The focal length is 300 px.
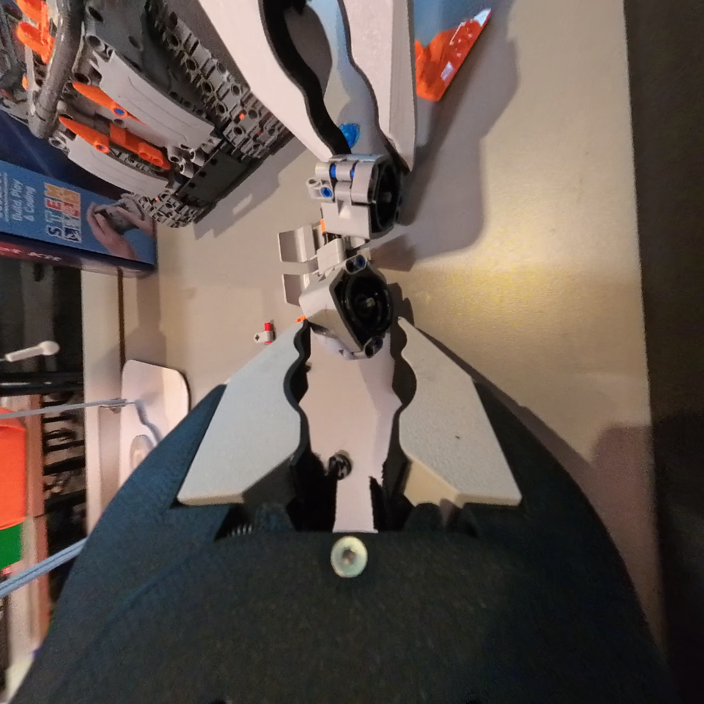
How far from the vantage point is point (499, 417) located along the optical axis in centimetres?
8.0

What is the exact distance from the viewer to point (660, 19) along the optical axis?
0.10 m

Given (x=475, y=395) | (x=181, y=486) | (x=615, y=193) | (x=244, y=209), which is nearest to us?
(x=181, y=486)

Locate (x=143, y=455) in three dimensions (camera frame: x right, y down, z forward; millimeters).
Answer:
(-234, 116, 332)

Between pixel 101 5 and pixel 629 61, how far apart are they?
0.24 m

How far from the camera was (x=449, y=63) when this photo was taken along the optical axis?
14.5cm

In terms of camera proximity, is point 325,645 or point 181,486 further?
point 181,486

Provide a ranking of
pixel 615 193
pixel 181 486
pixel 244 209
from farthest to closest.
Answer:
pixel 244 209 → pixel 615 193 → pixel 181 486

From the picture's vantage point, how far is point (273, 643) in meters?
0.04

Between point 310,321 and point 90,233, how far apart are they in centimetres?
29.4

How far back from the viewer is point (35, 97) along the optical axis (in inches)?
6.66

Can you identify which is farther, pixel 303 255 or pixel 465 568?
pixel 303 255

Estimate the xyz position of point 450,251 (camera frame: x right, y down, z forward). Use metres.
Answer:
(0.050, -0.051, 0.151)

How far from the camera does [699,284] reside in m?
0.09

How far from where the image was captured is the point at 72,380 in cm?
114.2

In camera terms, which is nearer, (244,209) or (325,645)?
(325,645)

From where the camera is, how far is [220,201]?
26.4 centimetres

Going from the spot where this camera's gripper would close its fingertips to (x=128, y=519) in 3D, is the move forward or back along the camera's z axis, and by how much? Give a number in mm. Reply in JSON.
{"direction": "back", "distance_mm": 94}

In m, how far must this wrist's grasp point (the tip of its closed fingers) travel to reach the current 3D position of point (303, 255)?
0.07

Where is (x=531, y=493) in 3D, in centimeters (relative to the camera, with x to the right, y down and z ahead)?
(3.8, 3.0, 6.2)

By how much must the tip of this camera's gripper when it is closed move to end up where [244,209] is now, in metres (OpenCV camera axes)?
(-0.089, -0.103, 0.093)

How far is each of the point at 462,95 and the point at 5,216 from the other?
0.35 metres

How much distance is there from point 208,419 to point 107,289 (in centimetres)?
47.8

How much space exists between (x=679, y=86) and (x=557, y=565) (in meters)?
0.14

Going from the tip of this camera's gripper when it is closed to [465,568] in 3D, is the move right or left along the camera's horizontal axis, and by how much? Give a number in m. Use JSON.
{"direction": "right", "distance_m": 0.018}

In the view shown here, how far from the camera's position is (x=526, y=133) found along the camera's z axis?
13.1 centimetres

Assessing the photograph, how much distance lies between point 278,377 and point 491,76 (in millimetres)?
170
